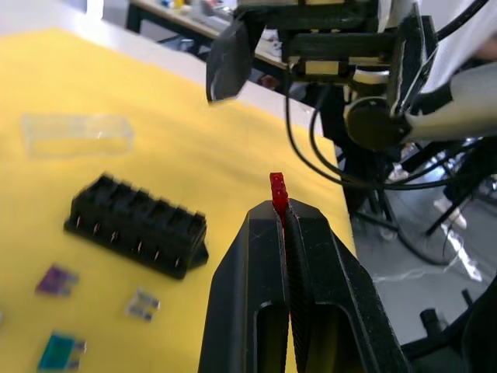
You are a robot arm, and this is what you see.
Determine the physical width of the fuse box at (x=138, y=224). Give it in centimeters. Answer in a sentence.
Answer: The width of the fuse box at (x=138, y=224) is 4.8 cm.
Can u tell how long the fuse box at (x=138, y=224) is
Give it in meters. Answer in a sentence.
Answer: The real-world length of the fuse box at (x=138, y=224) comes to approximately 0.108 m.
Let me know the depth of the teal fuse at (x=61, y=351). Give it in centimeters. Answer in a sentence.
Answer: The camera is separated from the teal fuse at (x=61, y=351) by 16.4 cm.
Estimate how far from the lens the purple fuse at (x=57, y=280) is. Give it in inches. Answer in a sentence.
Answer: From the viewpoint of this photo, the purple fuse at (x=57, y=280) is 7.7 in away.
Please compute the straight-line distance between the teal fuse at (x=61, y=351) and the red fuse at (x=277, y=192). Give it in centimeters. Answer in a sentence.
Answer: The distance of the teal fuse at (x=61, y=351) from the red fuse at (x=277, y=192) is about 15.8 cm.
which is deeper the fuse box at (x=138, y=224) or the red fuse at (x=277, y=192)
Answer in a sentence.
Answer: When the fuse box at (x=138, y=224) and the red fuse at (x=277, y=192) are compared by camera distance, the farther is the fuse box.
